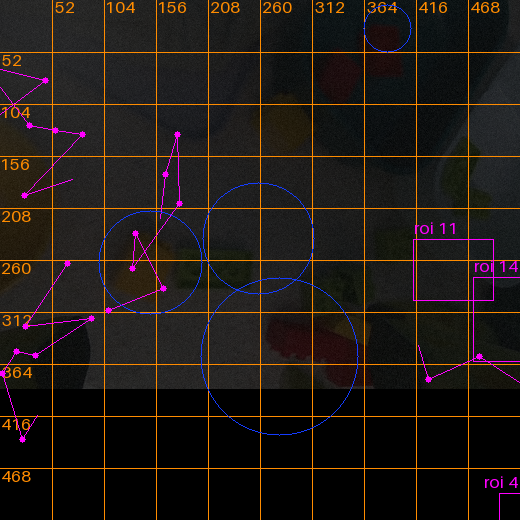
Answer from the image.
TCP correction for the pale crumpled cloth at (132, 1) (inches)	left by 3, up by 3
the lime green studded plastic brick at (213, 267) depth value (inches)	12
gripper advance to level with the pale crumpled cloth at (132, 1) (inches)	9
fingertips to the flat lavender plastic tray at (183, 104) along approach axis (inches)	10
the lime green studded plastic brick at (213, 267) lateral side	left
